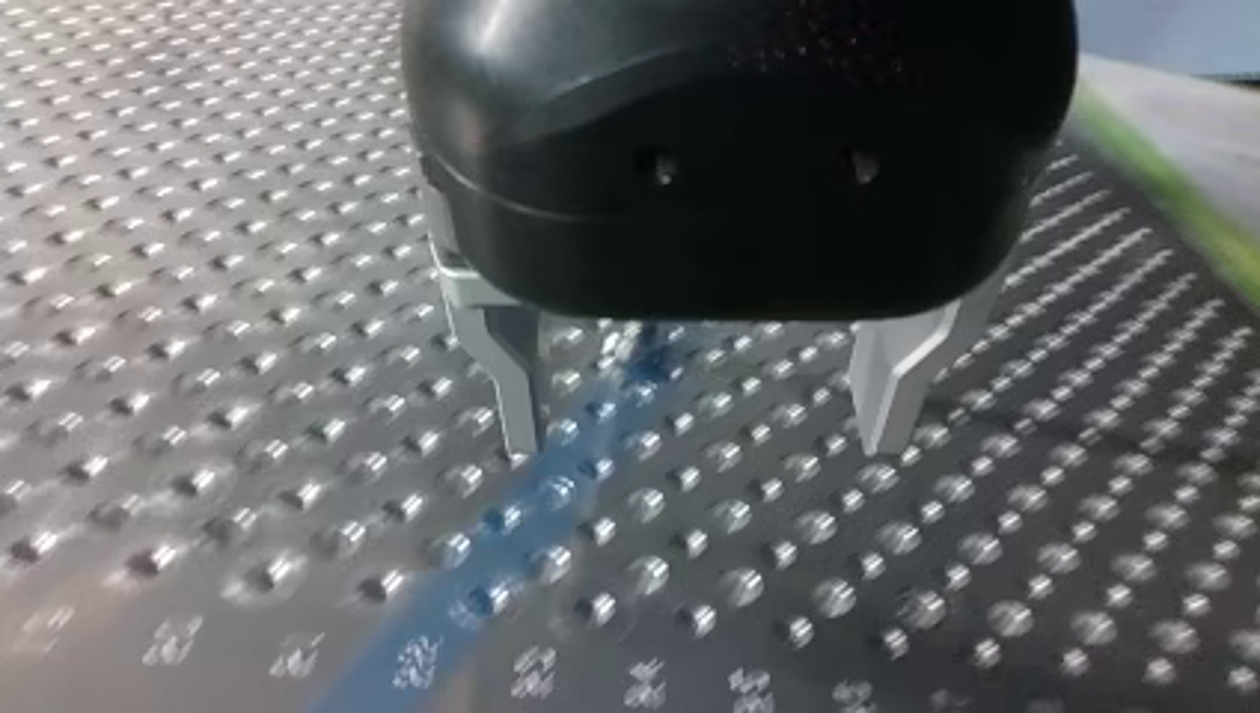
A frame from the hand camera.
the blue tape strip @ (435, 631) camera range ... 0.162 m
